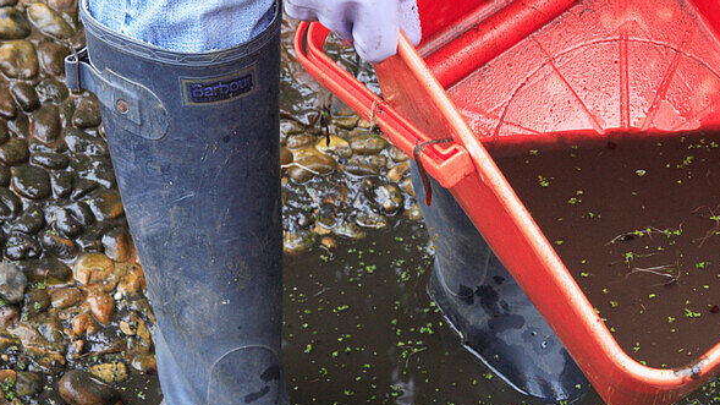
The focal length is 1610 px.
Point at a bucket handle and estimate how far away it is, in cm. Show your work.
Pixel: (379, 110)
Edge pixels: (295, 37), (461, 179)
Size in pixels = √((461 − 295)² + (179 − 37)²) = 218 px
Actual size ≈ 13.5 cm
Distance from the camera = focal length × actual size ÷ size in pixels = 1610 × 13.5 ÷ 218 = 99.7 cm
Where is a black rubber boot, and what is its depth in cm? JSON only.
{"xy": [212, 280], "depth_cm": 109.3}
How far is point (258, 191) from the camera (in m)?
1.089
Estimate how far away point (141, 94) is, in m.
1.012
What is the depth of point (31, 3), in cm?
142.3
